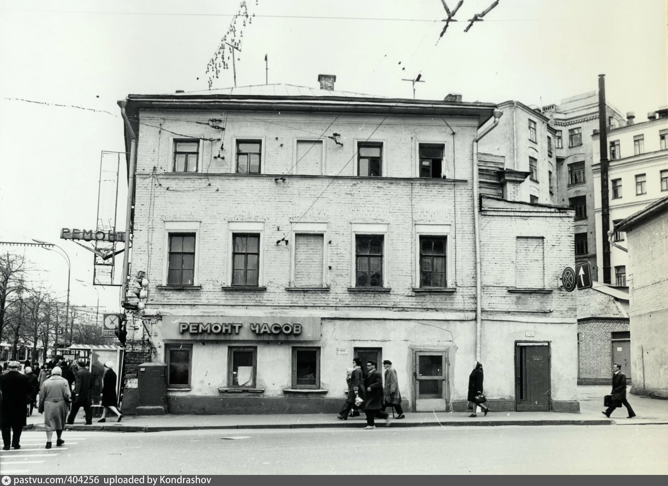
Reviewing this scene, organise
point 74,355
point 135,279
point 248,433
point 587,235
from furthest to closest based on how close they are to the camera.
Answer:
point 587,235 → point 74,355 → point 135,279 → point 248,433

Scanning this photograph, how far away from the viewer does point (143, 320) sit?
68.8 feet

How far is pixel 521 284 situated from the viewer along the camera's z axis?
2202 cm

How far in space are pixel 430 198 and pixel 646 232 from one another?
1455cm

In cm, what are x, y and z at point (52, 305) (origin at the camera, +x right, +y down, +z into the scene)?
(-1966, 434, 4853)

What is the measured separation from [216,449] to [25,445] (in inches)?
172

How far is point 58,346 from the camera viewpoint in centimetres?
4684

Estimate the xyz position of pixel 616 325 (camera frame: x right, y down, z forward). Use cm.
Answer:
(1658, 486, 4084)

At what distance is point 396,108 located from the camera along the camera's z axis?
22219mm

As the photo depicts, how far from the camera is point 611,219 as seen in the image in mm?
59844

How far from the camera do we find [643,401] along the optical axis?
27297 mm

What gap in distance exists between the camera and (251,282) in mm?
21656

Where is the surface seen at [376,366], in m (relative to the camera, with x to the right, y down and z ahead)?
(1.32, 3.78, 21.38)

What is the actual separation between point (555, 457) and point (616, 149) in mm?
55169

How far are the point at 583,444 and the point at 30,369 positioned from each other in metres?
15.2

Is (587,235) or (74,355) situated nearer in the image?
(74,355)

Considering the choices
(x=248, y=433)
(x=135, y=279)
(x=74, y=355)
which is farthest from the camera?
(x=74, y=355)

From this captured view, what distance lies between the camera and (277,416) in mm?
20203

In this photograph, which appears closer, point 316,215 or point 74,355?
point 316,215

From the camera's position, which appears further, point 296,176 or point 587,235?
point 587,235

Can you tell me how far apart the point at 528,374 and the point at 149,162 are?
13.6 meters

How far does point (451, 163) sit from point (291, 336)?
756cm

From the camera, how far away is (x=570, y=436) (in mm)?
15031
